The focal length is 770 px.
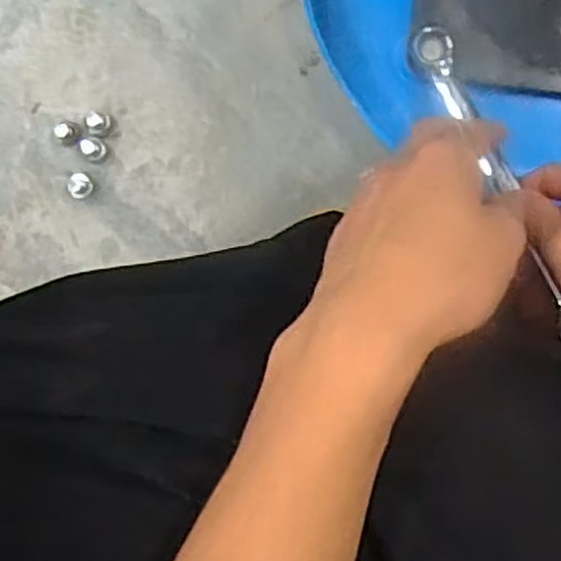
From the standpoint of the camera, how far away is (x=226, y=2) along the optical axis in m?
0.436

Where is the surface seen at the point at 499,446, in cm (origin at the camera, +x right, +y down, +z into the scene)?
(9.6, 7.2, 33.3)

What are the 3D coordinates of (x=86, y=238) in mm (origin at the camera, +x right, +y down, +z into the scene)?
(-109, -25, 450)

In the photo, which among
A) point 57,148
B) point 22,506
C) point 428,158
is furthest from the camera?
point 57,148

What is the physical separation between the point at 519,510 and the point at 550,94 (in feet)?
0.752

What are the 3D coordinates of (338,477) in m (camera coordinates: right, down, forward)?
(0.017, 0.058, 0.228)

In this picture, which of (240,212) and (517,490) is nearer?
(517,490)

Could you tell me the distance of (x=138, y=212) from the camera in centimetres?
44.7

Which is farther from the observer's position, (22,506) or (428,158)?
(428,158)

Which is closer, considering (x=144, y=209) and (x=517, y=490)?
(x=517, y=490)

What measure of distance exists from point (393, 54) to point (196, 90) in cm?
11.4

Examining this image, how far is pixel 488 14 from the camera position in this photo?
0.407m

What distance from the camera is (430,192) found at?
0.279 m

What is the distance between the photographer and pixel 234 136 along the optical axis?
1.455ft

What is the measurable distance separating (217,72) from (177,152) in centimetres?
5.1

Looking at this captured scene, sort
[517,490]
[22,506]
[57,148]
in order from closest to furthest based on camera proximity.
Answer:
[22,506], [517,490], [57,148]

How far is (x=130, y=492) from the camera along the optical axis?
0.254 metres

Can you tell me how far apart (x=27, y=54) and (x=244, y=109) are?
4.91 inches

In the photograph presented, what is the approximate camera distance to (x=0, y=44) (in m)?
0.445

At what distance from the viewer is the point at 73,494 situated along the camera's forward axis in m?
0.251

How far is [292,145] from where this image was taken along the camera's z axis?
0.441m

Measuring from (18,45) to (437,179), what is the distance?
0.277 meters
